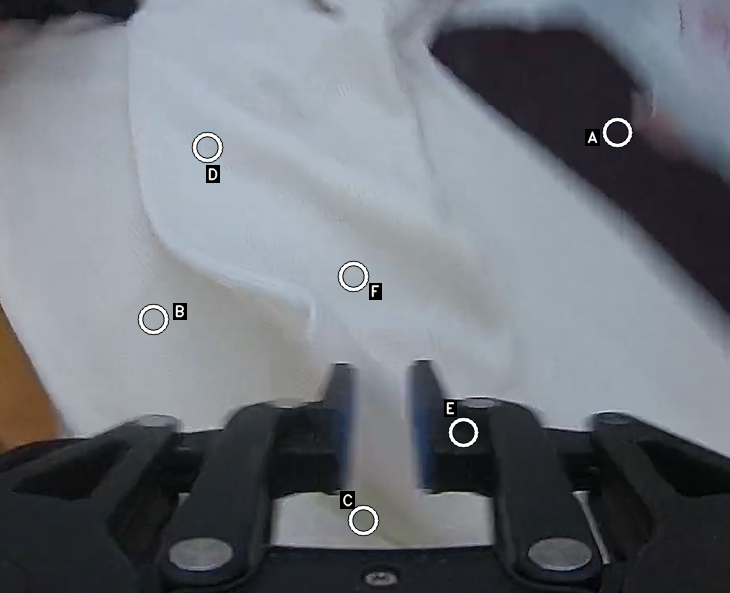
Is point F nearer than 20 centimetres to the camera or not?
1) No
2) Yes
1)
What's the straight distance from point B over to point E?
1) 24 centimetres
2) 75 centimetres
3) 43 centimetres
1)
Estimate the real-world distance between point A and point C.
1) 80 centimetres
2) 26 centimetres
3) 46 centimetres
2)
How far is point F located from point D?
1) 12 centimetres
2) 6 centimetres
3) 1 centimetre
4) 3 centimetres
1)
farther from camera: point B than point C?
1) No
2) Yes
2)
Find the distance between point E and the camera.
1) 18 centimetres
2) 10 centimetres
2)
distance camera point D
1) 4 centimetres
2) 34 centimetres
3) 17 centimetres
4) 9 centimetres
2)
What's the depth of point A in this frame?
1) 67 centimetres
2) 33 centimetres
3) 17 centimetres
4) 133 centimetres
2)
